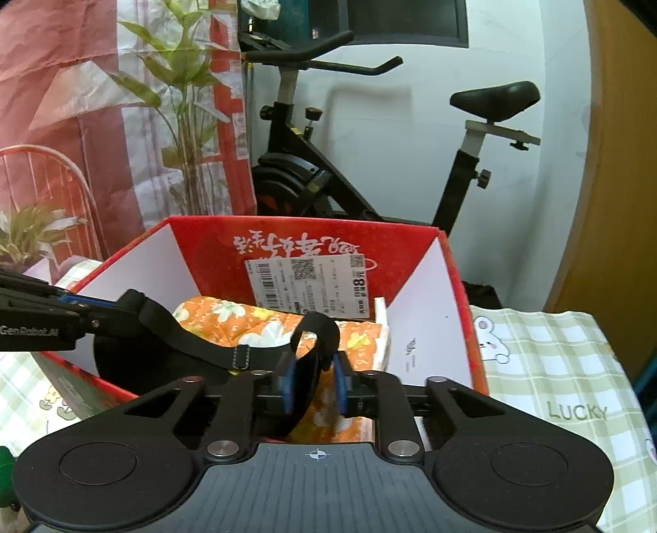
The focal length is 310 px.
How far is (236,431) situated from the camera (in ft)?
0.205

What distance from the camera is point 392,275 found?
0.302m

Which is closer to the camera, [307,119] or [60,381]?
[60,381]

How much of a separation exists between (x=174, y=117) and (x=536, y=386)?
2.875 ft

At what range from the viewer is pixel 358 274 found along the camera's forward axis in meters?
0.310

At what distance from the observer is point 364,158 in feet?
3.565

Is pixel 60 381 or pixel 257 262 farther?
pixel 257 262

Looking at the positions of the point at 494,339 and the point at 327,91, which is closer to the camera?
the point at 494,339

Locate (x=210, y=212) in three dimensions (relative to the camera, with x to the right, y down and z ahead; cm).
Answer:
(-30.0, -21.2, 82.6)

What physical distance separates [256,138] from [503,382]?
1.073 metres

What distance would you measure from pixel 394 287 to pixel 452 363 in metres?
0.160

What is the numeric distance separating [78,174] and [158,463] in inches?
26.89

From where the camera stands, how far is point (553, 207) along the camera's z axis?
625 millimetres

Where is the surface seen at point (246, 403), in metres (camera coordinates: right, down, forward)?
(-0.018, 0.031, 0.077)

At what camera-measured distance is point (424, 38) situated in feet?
2.647

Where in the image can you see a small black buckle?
[242,357]

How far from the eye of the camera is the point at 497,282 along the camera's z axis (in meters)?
1.058

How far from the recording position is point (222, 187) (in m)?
0.838
